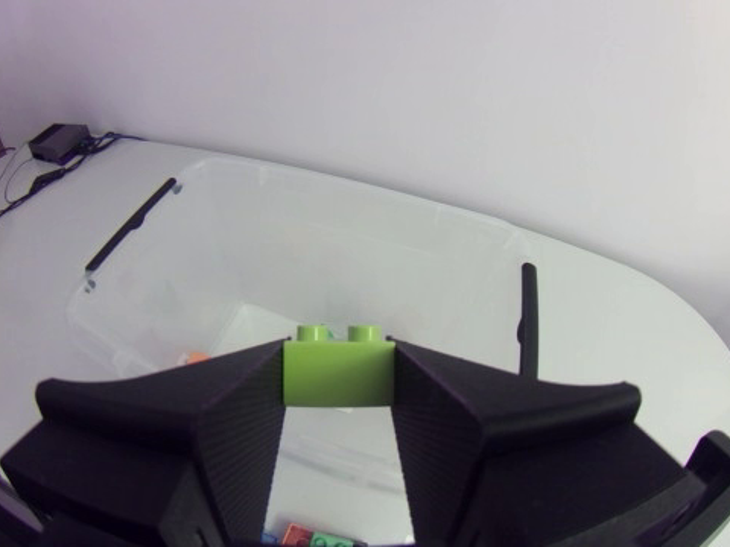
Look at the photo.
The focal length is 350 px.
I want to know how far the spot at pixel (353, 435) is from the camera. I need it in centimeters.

Looks like 30.1 cm.

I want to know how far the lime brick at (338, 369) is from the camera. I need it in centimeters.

Looks like 9.3 cm.

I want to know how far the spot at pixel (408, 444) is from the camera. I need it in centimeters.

Looks like 7.8 cm.

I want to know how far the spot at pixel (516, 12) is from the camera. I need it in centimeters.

Looks like 29.8 cm.

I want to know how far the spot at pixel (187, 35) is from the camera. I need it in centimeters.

Looks like 42.4 cm.

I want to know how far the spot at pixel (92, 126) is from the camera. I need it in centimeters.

Looks like 65.8 cm.

